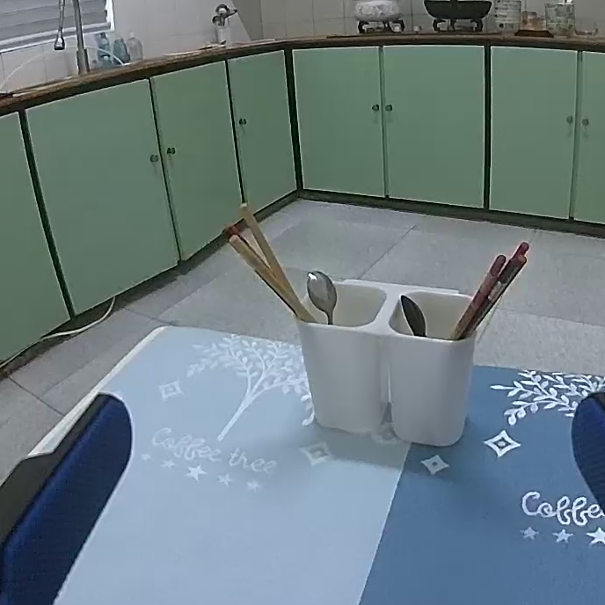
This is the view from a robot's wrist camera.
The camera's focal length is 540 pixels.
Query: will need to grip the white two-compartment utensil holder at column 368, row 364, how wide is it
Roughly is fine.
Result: ~0.14 m
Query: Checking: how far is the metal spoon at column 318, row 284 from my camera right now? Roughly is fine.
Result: ~0.48 m
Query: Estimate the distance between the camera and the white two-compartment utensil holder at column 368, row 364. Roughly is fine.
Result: ~0.45 m
